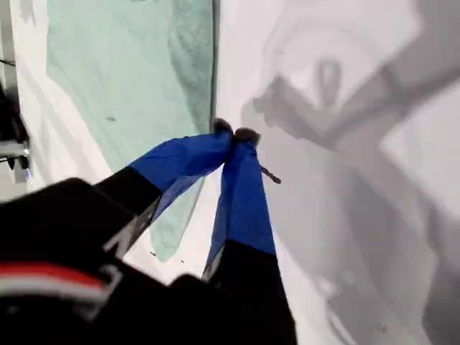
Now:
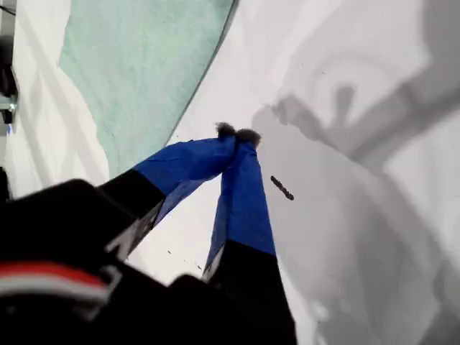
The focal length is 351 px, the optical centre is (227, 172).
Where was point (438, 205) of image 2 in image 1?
[409, 152]
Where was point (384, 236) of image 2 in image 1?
[367, 196]
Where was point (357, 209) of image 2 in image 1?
[337, 175]
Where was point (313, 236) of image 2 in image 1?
[303, 213]
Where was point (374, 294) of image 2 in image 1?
[371, 259]
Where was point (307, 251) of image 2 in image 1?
[301, 229]
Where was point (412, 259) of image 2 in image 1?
[398, 213]
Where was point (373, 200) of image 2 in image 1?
[349, 162]
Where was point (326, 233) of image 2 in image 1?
[315, 206]
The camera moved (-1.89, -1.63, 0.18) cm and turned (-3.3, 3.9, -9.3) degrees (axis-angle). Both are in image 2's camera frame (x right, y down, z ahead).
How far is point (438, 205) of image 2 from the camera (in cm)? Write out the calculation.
Match in image 1: (409, 152)
Lens distortion: small
With the camera's turn undone = (409, 152) rotated by (3.3, -3.9, 9.3) degrees = (383, 160)
Disparity in x = 383 - 438 = -55 px
Pixels from centre = 383 - 227 = 156 px
Depth = (focal length * move right - pixels from centre * move ahead) / disparity = (351 * (-1.89) - 156 * 0.18) / (-55) = (-663.39 - 28.08) / (-55) = -691.47 / (-55) = 12.6 cm
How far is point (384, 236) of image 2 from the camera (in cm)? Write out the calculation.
Match in image 1: (367, 196)
Lens distortion: small
With the camera's turn undone = (367, 196) rotated by (3.3, -3.9, 9.3) degrees = (336, 195)
Disparity in x = 336 - 384 = -48 px
Pixels from centre = 336 - 227 = 109 px
Depth = (focal length * move right - pixels from centre * move ahead) / disparity = (351 * (-1.89) - 109 * 0.18) / (-48) = (-663.39 - 19.62) / (-48) = -683.01 / (-48) = 14.2 cm
